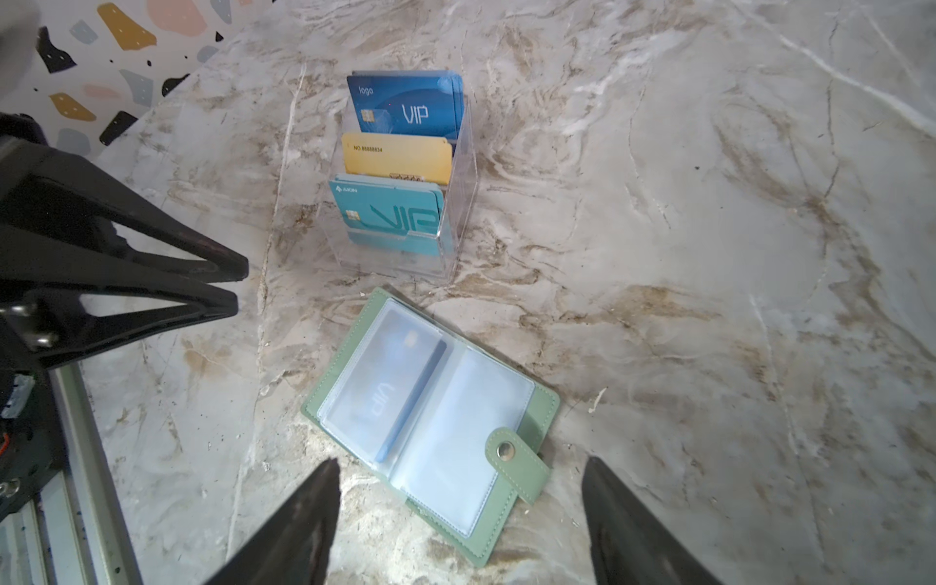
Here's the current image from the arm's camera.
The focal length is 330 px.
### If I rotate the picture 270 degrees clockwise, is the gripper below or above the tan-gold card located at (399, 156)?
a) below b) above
b) above

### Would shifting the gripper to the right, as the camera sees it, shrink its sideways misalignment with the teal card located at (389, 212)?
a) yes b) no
b) no

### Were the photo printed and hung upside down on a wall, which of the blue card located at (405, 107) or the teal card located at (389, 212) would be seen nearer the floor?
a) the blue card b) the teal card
a) the blue card

